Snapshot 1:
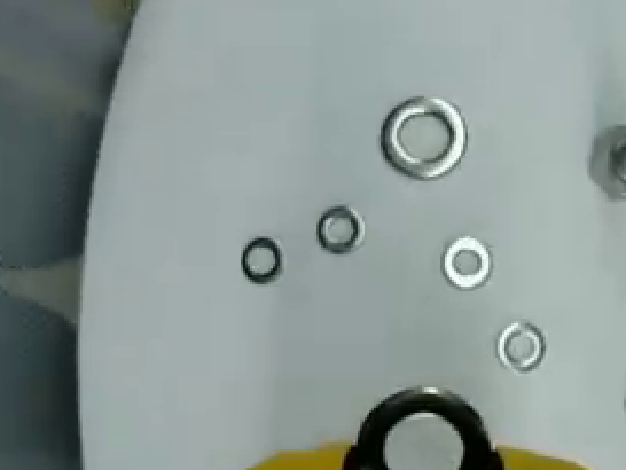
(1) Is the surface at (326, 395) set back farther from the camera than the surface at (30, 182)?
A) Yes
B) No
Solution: B
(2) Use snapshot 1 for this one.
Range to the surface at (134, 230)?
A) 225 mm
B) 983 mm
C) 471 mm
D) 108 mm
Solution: A
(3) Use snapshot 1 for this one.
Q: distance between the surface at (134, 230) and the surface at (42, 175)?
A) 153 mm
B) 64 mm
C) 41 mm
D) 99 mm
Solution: B
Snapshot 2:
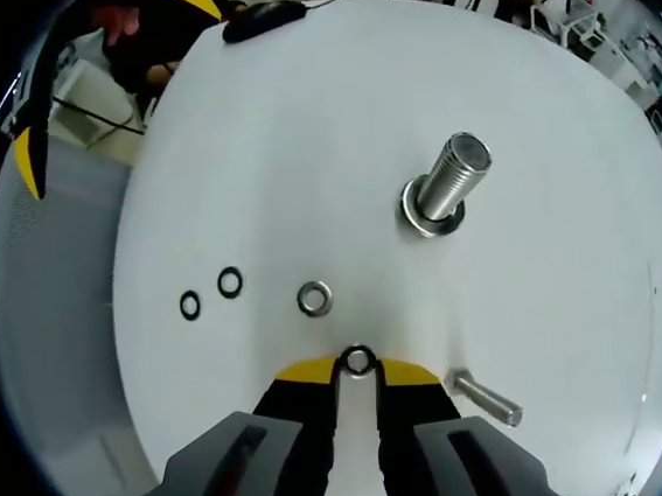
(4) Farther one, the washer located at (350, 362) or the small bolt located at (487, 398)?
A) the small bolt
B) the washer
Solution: B
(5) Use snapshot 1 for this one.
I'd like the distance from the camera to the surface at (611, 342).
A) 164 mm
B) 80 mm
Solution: A
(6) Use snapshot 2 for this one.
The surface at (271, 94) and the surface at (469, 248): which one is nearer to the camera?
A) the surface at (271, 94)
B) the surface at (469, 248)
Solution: B
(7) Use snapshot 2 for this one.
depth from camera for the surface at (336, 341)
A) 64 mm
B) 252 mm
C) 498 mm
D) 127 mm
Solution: D
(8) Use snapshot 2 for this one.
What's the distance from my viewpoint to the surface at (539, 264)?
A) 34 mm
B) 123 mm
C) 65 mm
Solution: B
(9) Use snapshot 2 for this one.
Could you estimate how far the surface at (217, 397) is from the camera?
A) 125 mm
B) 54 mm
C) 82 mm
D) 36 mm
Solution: A
